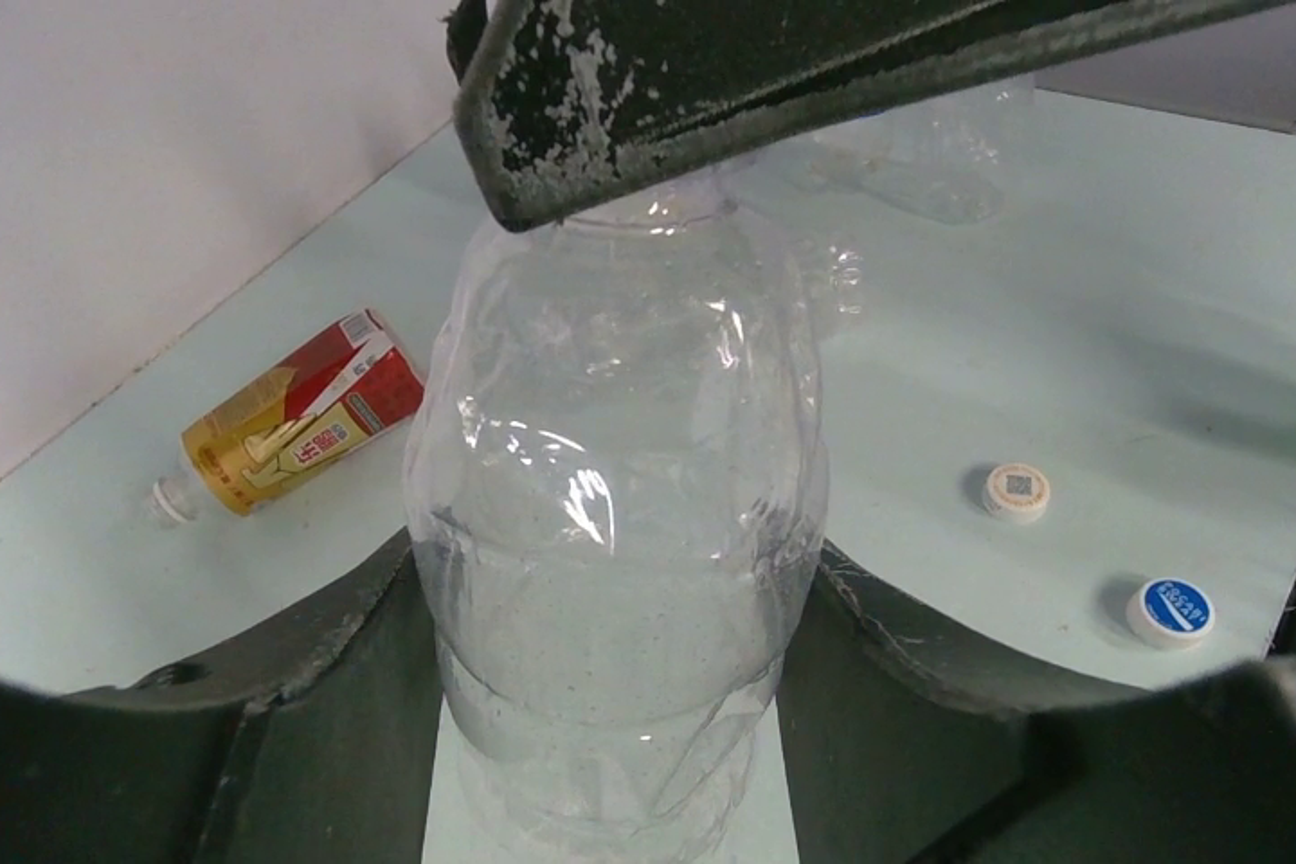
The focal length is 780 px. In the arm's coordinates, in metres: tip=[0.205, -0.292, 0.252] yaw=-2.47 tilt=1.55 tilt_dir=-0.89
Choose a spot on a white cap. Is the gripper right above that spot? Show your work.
White cap: pixel (1014, 495)
Where the gripper would land: (734, 812)
Offset right in the picture ≈ 0.152 m
Offset up in the picture ≈ 0.136 m
Picture right, in the arm's axes = (cos(yaw), sin(yaw)) = (cos(-2.47), sin(-2.47)) = (-0.783, -0.622)
Picture up, in the arm's axes = (-sin(yaw), cos(yaw)) = (0.622, -0.783)
Move = offset right * picture right + offset up * picture up = 0.152 * (-0.783, -0.622) + 0.136 * (0.622, -0.783) = (-0.034, -0.201) m
Goal = tip + move = (0.205, -0.292) + (-0.034, -0.201) = (0.171, -0.493) m
Distance to move = sqrt((-0.034)^2 + (-0.201)^2) = 0.204 m
Lined up (within 0.02 m)? 0.204 >= 0.02, so no
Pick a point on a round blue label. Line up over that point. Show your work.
Round blue label: pixel (1178, 607)
Where the gripper would land: (734, 812)
Offset right in the picture ≈ 0.201 m
Offset up in the picture ≈ 0.069 m
Picture right, in the arm's axes = (cos(yaw), sin(yaw)) = (cos(-2.47), sin(-2.47)) = (-0.783, -0.622)
Picture up, in the arm's axes = (-sin(yaw), cos(yaw)) = (0.622, -0.783)
Move = offset right * picture right + offset up * picture up = 0.201 * (-0.783, -0.622) + 0.069 * (0.622, -0.783) = (-0.114, -0.179) m
Goal = tip + move = (0.205, -0.292) + (-0.114, -0.179) = (0.091, -0.471) m
Distance to move = sqrt((-0.114)^2 + (-0.179)^2) = 0.212 m
Lined up before moving (within 0.02 m)? 0.212 >= 0.02, so no
